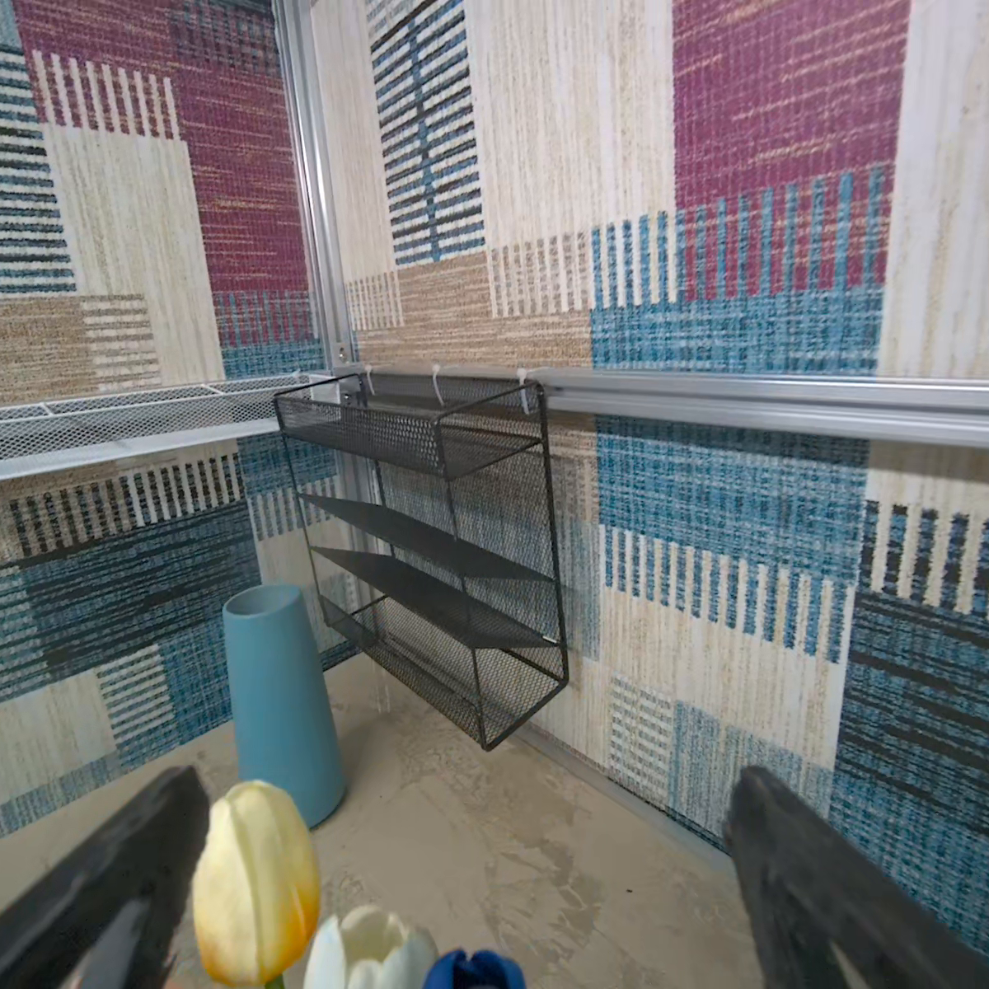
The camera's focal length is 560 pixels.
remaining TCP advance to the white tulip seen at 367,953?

0.011 m

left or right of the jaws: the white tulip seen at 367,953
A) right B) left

B

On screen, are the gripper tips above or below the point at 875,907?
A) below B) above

B

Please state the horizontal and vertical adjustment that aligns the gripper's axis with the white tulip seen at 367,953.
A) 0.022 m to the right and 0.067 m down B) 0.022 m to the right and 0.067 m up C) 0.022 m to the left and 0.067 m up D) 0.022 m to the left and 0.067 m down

D

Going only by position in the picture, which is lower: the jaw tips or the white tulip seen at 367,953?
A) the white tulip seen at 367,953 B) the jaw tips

A

